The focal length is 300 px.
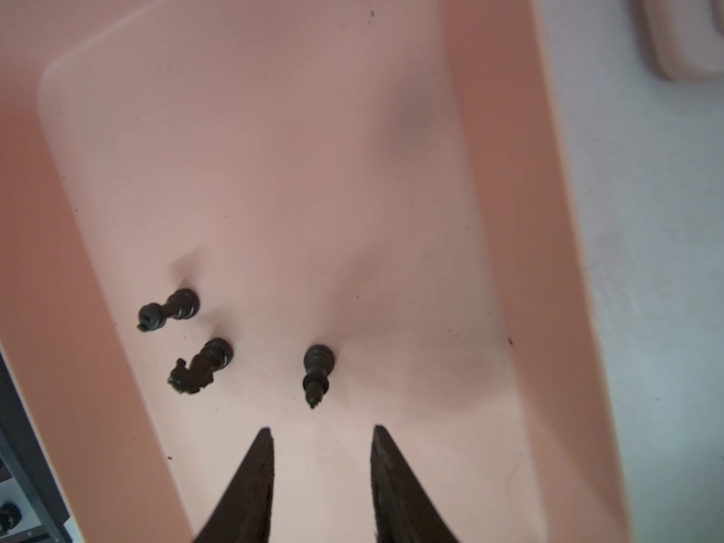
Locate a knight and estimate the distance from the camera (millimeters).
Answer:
(199,366), 112 millimeters

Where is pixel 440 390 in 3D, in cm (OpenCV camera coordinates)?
(3.0, 4.5, 12.8)

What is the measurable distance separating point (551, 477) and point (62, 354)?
0.643 feet

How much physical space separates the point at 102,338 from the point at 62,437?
3.9 centimetres

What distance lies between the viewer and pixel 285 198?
0.117m

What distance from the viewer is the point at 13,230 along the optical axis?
0.336 feet

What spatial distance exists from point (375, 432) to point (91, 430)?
0.124 metres

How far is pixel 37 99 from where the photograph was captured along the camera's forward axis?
0.116m

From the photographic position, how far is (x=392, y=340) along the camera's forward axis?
0.125 metres

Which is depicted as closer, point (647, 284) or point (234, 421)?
point (647, 284)

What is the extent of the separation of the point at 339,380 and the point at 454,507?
0.233 ft

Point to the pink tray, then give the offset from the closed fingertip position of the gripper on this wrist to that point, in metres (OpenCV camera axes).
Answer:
(17,283), offset (-0.119, -0.046, 0.007)

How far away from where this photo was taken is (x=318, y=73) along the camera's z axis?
0.109 meters

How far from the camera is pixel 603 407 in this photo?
0.083 meters

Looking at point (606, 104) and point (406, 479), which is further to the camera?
point (606, 104)

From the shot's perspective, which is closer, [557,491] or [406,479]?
[406,479]

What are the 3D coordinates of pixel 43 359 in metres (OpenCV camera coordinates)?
(-0.126, 0.033, 0.104)

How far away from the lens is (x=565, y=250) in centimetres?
8.0

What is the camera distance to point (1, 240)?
98mm
